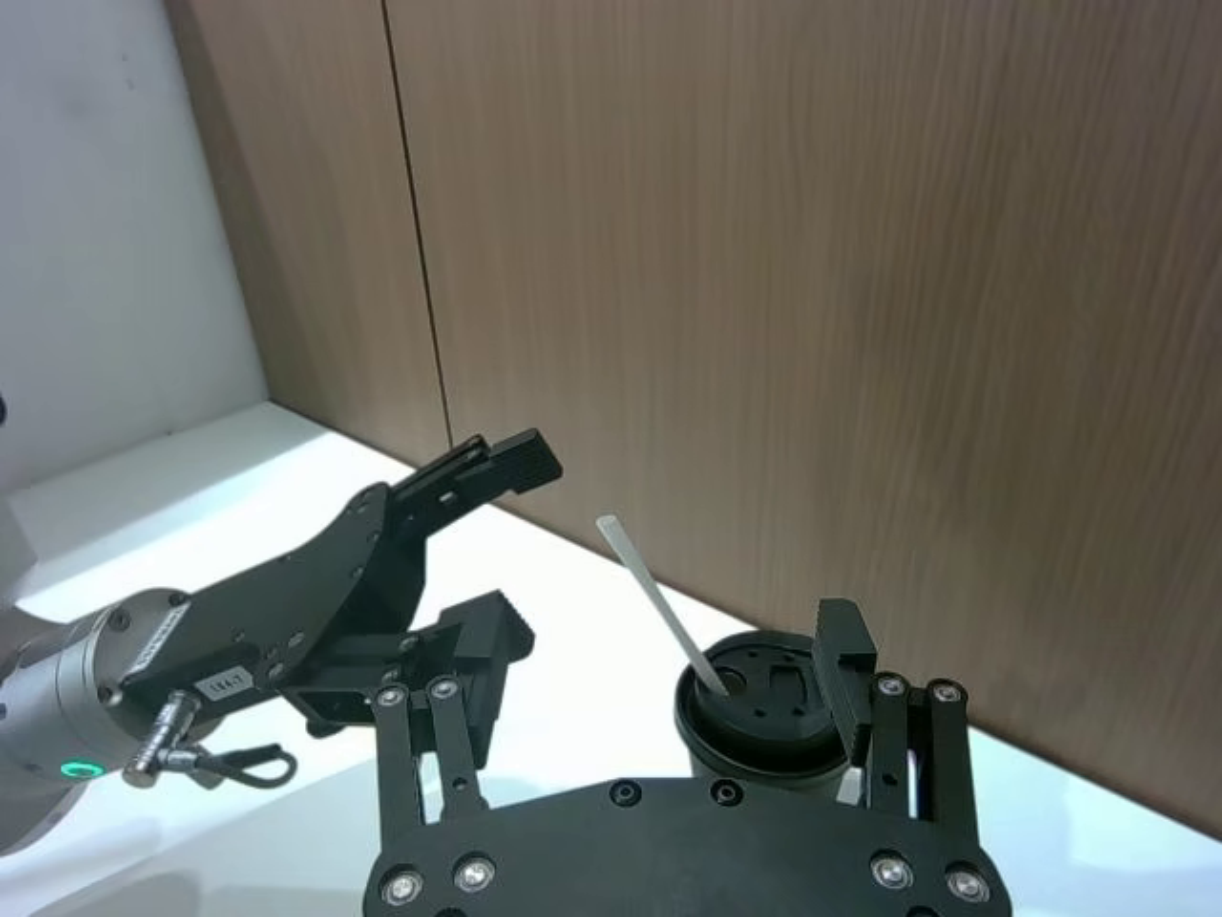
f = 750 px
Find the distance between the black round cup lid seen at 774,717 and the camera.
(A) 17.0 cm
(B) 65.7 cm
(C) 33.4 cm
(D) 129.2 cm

(C)

